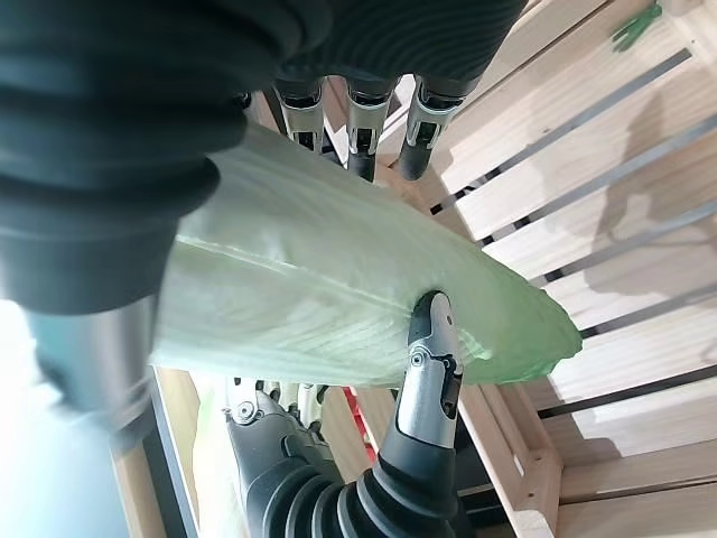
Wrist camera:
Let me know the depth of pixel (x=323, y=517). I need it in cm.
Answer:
Depth: 14.8 cm.
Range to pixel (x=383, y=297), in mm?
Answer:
The depth is 124 mm.
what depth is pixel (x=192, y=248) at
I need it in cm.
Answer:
Roughly 8.4 cm from the viewpoint.
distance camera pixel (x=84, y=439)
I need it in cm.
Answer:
I'd estimate 7.3 cm.
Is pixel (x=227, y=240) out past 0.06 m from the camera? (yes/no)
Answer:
Yes
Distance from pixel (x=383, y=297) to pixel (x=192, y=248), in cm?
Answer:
6.6 cm
